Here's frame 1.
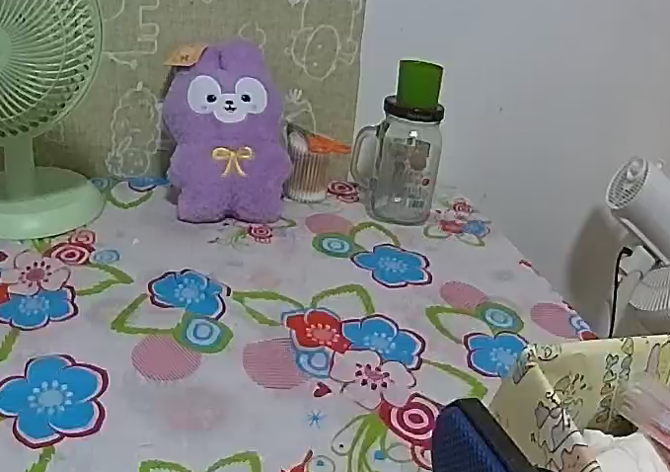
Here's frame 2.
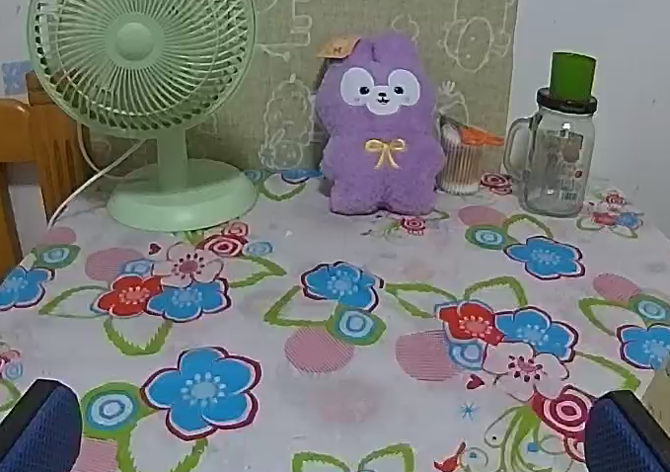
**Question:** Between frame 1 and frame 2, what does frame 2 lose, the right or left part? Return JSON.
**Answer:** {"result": "right"}

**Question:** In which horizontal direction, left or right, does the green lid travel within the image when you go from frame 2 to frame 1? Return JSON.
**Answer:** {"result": "left"}

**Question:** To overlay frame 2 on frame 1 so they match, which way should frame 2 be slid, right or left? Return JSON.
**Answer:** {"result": "left"}

